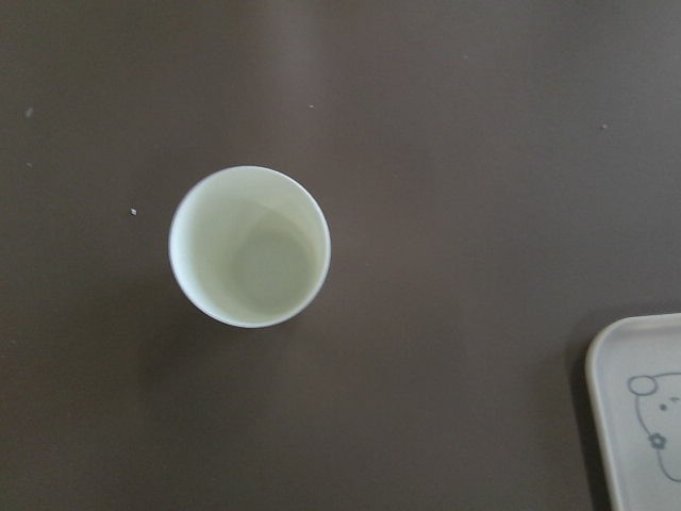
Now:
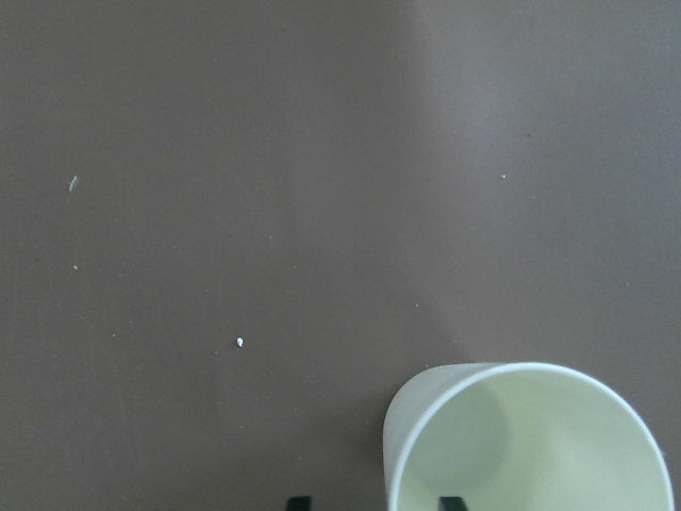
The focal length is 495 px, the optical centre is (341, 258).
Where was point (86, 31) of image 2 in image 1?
[96, 43]
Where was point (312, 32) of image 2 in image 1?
[243, 38]
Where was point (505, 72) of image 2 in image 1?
[373, 60]
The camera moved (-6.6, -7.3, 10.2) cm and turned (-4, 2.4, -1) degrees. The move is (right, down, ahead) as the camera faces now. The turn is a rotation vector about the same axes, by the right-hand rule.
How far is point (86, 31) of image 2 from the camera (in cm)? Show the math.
In image 1: (96, 43)
Lens distortion: small
Corrected for the turn = (96, 43) rotated by (4, -2.4, 1) degrees = (65, -10)
Disparity in y = -10 − 31 = -41 px
Pixels from centre = -10 − 258 = -268 px
Depth = (focal length × move down − pixels from centre × move ahead) ÷ disparity = (495 × (-7.3) − (-268) × 10.2) ÷ (-41) = (-3613.5 − (-2733.6)) ÷ (-41) = -879.9 ÷ (-41) = 21.5 cm
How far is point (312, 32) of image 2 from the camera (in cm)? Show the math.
In image 1: (243, 38)
Lens distortion: small
Corrected for the turn = (243, 38) rotated by (4, -2.4, 1) degrees = (222, -9)
Disparity in x = 222 − 312 = -90 px
Pixels from centre = 222 − 341 = -119 px
Depth = (focal length × move right − pixels from centre × move ahead) ÷ disparity = (495 × (-6.6) − (-119) × 10.2) ÷ (-90) = (-3267 − (-1213.8)) ÷ (-90) = -2053.2 ÷ (-90) = 22.8 cm
